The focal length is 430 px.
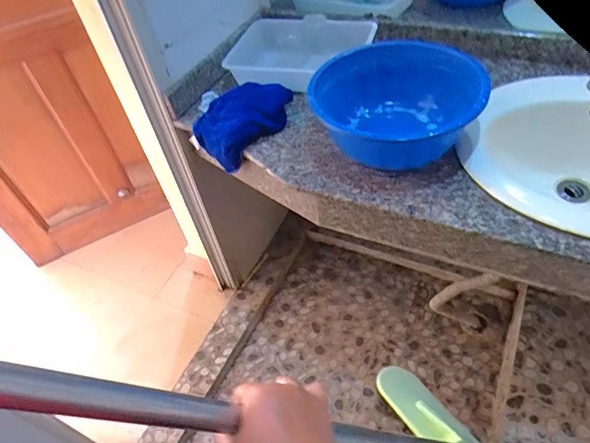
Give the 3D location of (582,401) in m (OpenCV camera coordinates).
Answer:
(0.667, 0.419, 1.006)

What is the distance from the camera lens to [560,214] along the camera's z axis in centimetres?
86.9

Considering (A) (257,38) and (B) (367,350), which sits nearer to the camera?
(A) (257,38)

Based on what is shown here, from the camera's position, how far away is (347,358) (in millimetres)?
1281

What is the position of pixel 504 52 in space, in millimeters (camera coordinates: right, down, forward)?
(465, -374, 960)

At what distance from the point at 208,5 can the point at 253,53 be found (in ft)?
0.527

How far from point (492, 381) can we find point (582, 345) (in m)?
0.252

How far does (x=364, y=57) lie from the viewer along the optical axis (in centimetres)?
86.0

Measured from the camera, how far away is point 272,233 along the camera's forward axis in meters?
1.507

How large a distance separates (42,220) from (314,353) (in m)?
0.959

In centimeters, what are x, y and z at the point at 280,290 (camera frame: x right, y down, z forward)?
(-5.0, 23.3, 145.5)

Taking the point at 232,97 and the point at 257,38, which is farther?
the point at 257,38

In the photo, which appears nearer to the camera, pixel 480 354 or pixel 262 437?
pixel 262 437

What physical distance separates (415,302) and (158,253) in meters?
0.902

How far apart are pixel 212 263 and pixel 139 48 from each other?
2.282 feet

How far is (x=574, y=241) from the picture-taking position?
63.5 cm

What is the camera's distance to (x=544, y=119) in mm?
863

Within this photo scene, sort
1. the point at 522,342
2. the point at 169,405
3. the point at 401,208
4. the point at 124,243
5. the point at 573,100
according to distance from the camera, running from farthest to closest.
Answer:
1. the point at 124,243
2. the point at 522,342
3. the point at 573,100
4. the point at 401,208
5. the point at 169,405

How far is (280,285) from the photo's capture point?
1.464m

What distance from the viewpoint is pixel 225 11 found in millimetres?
1082

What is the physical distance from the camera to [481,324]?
1307mm

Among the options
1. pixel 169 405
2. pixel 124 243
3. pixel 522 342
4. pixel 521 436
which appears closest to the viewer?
pixel 169 405

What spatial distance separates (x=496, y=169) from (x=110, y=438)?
1.111m
